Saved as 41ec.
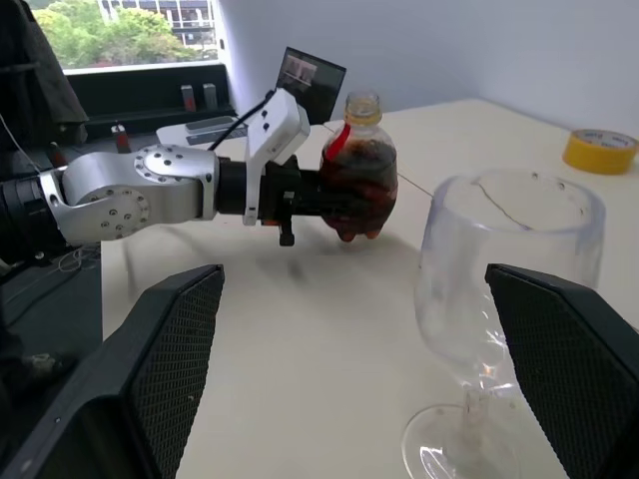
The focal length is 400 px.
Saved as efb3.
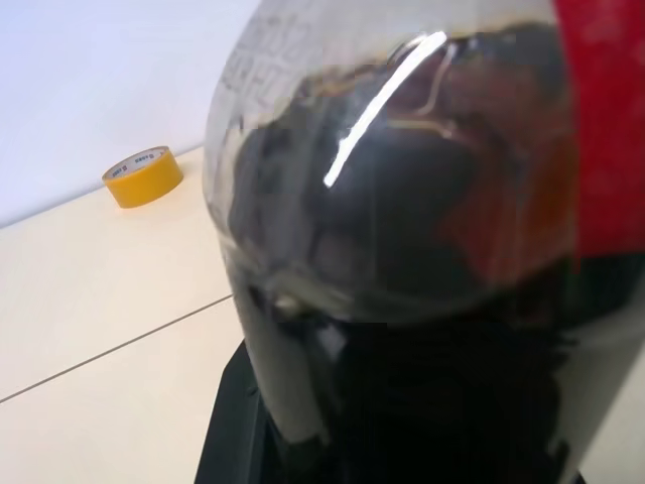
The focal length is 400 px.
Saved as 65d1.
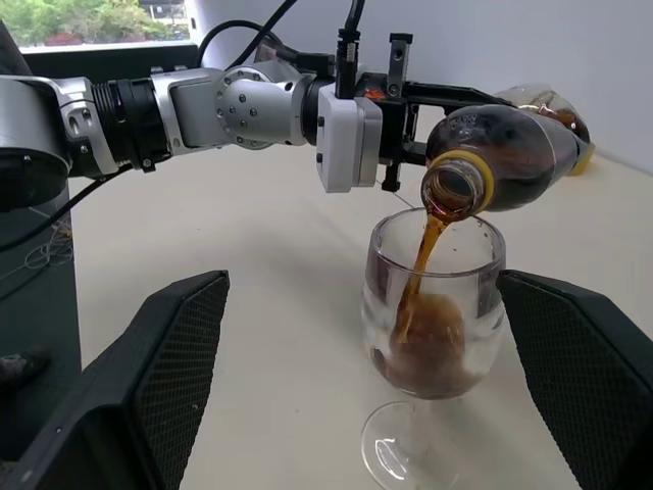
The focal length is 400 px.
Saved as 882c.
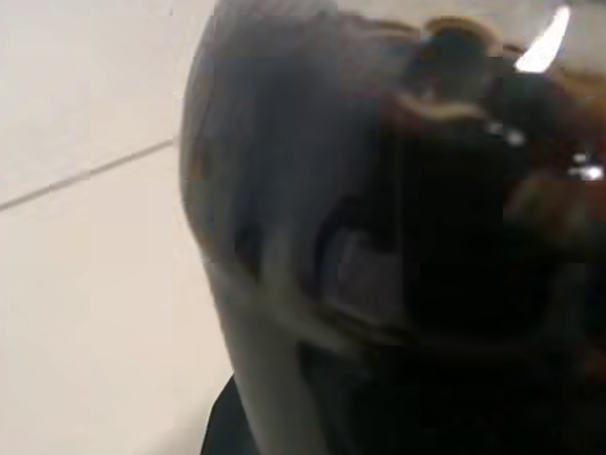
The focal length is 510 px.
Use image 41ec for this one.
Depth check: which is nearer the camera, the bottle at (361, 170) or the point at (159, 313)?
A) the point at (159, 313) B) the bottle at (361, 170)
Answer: A
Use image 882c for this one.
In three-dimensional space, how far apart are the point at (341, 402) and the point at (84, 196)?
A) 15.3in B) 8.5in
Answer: B
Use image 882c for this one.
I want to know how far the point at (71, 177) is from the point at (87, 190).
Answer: 0.6in
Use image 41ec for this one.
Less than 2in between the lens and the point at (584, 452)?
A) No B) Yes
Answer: A
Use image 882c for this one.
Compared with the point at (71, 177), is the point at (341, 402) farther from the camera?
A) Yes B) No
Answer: B
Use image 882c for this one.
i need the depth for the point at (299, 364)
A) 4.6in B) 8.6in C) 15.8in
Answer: A
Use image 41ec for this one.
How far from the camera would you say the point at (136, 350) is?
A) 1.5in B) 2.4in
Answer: B
